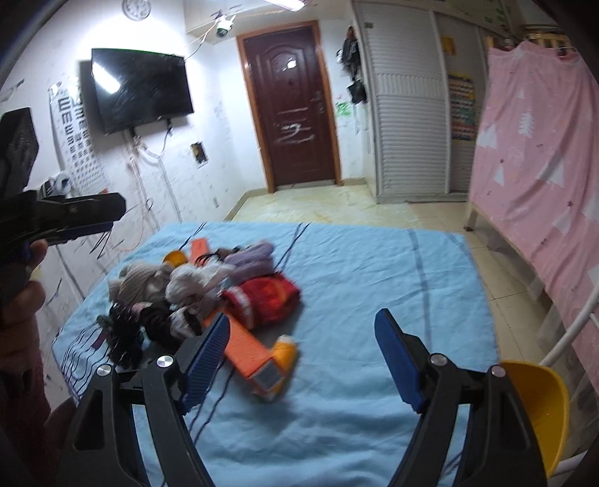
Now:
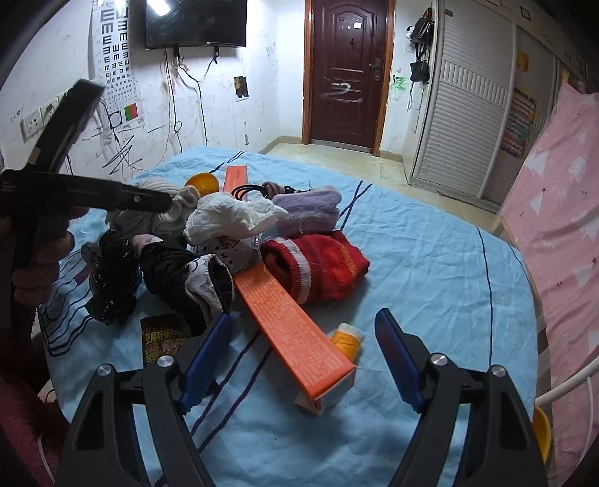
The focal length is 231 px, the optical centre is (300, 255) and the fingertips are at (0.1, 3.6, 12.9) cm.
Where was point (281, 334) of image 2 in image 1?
[234, 351]
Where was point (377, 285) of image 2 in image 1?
[312, 304]
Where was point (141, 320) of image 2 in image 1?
[148, 361]
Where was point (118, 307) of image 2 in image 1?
[130, 356]
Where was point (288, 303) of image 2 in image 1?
[240, 330]
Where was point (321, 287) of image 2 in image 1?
[260, 314]
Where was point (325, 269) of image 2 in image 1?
[262, 301]
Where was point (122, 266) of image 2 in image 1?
[128, 327]
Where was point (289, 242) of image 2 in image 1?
[235, 288]
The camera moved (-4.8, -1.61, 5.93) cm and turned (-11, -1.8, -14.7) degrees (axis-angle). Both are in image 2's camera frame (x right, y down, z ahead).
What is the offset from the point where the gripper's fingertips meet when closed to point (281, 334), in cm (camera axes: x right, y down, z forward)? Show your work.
Same point in image 1: (234, 351)
Lens distortion: too large to triangulate
Estimated depth ~ 10.5 cm
Right of the camera = (x - centre x) * depth / focal length = (281 - 300) * 10.5 / 231 = -0.9 cm
Down from the camera = (y - centre y) * depth / focal length = (334 - 255) * 10.5 / 231 = 3.6 cm
From the fingertips = (right, down, depth) - fingertips = (-0.9, 3.6, 10.5) - (0.1, 3.6, 12.9) = (-1.0, 0.0, -2.4) cm
Between the fingers? yes
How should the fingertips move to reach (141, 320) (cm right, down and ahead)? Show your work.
Same point in image 1: (148, 361)
Lens distortion: too large to triangulate
Estimated depth ~ 12.7 cm
Right of the camera ~ -11.0 cm
Down from the camera ~ 4.4 cm
From the fingertips = (right, down, depth) - fingertips = (-11.0, 4.4, 12.7) - (0.1, 3.6, 12.9) = (-11.1, 0.8, -0.2) cm
Between the fingers? no
